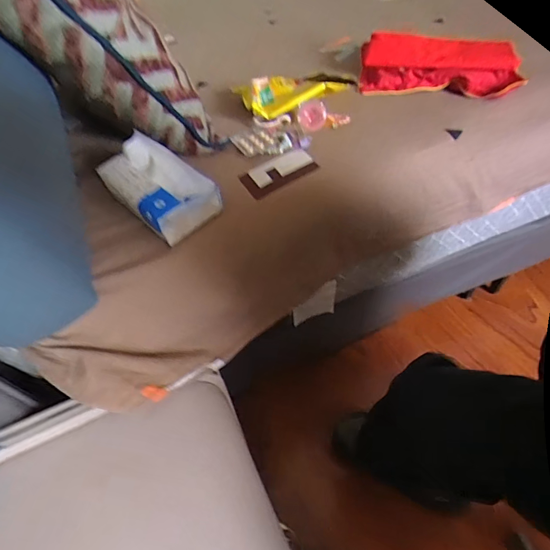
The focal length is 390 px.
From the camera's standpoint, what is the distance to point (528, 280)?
3.372 feet

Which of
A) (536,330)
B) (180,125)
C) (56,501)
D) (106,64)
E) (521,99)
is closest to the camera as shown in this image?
(56,501)

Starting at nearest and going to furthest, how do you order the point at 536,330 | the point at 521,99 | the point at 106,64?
the point at 106,64 < the point at 521,99 < the point at 536,330

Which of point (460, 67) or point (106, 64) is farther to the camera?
point (460, 67)

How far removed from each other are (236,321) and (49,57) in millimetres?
381

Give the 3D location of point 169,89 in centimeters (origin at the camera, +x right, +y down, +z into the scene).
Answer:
(-14.2, -24.8, 51.9)

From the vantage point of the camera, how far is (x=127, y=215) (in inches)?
20.02

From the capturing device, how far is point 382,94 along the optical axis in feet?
2.266

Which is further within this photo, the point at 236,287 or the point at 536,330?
the point at 536,330

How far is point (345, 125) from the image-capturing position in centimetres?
61.7

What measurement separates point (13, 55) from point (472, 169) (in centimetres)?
64.5

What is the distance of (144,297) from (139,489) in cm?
20.8

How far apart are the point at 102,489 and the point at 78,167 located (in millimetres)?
466

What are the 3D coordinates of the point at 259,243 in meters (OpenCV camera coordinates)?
(-0.020, -0.043, 0.522)

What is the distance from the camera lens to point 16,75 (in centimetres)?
44.4

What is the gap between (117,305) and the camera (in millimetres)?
465

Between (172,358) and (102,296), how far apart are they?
0.366ft

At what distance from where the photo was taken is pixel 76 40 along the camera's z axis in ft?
1.375

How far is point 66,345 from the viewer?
1.438 ft

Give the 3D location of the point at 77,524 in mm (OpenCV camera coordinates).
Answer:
(-182, 230, 357)

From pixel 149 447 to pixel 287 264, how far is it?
284mm

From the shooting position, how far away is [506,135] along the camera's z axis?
638 millimetres

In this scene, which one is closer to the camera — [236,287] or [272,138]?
[236,287]
